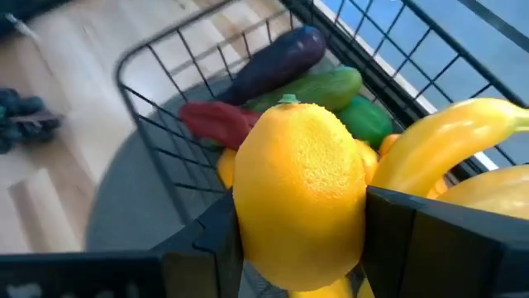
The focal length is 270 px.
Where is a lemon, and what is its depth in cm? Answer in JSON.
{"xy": [300, 182], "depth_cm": 7.8}
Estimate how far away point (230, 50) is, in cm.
35.2
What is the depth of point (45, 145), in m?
0.318
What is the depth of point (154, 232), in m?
0.280
